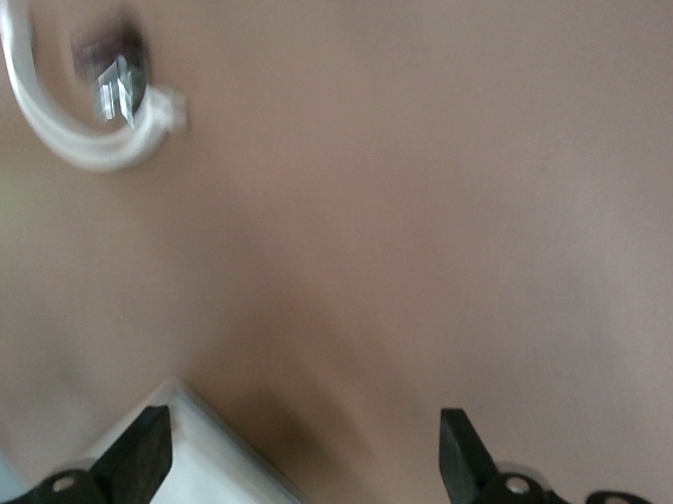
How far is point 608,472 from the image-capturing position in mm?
429

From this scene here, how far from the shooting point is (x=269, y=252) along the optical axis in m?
0.441

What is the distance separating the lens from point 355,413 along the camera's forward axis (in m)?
0.488

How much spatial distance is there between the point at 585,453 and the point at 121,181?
524 mm

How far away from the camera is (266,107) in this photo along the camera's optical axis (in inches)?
15.30

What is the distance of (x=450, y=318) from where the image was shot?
16.32 inches

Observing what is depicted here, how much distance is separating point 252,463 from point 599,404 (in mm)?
392

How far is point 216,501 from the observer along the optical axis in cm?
50.7

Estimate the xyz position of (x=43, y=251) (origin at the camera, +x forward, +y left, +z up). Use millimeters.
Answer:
(524, 341, 1)

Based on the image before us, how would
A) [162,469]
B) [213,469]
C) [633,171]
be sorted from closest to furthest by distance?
[162,469], [633,171], [213,469]

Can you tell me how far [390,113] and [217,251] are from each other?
217 millimetres

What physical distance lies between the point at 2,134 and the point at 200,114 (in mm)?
241

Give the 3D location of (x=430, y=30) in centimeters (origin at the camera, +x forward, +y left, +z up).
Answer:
(33.3, -6.9, 16.1)

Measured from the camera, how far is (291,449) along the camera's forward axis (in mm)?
536

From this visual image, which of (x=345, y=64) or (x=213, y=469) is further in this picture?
(x=213, y=469)

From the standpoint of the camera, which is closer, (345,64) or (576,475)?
(345,64)

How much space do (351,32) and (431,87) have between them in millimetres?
74

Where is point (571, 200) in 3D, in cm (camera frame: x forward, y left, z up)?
(35.0, -18.0, 3.9)

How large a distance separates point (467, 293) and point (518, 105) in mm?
160

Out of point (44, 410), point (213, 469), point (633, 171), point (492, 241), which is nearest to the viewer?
point (633, 171)

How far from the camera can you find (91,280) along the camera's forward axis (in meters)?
0.521

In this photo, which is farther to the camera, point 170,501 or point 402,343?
point 170,501

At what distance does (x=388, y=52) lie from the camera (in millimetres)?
347
